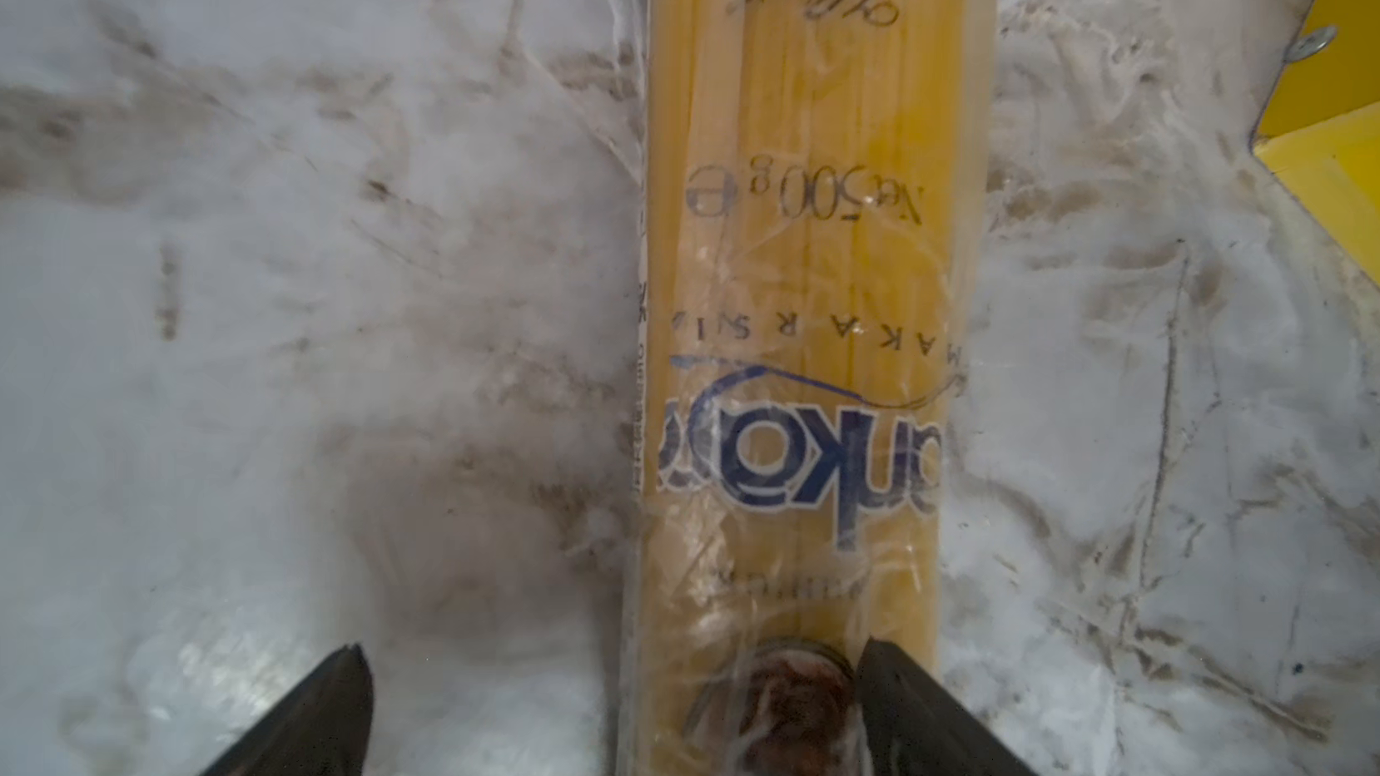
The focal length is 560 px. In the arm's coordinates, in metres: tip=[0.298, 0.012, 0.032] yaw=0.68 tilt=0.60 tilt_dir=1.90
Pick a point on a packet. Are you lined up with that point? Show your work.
Packet: pixel (816, 229)
Where the gripper would land if lowered straight down: (586, 633)
Gap right in the picture ≈ 0.036 m
Gap up in the picture ≈ 0.074 m
Picture right, in the arm's axes = (cos(yaw), sin(yaw)) = (cos(0.68), sin(0.68)) = (0.778, 0.629)
Picture up, in the arm's axes = (-sin(yaw), cos(yaw)) = (-0.629, 0.778)
Move = gap right × picture right + gap up × picture up = 0.036 × (0.778, 0.629) + 0.074 × (-0.629, 0.778) = (-0.019, 0.080) m
New position = tip + move = (0.298, 0.012) + (-0.019, 0.080) = (0.279, 0.092) m
Distance to move = √((-0.019)² + 0.080²) = 0.082 m
Lined up (within 0.02 m)? 0.082 ≥ 0.02, so no
